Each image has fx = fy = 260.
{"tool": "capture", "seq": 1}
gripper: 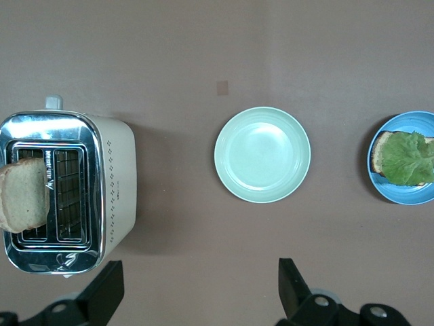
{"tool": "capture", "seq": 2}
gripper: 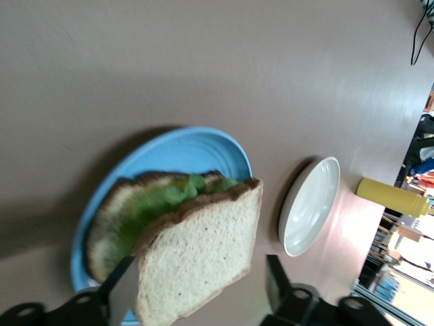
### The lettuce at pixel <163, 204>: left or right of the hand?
Left

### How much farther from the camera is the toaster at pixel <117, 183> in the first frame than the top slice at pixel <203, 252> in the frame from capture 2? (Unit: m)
0.220 m

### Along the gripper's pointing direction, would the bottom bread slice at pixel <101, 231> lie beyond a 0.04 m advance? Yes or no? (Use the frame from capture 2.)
No

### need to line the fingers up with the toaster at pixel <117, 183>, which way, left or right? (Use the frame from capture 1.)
Left

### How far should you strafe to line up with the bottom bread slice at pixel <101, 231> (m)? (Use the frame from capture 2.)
Left 0.075 m

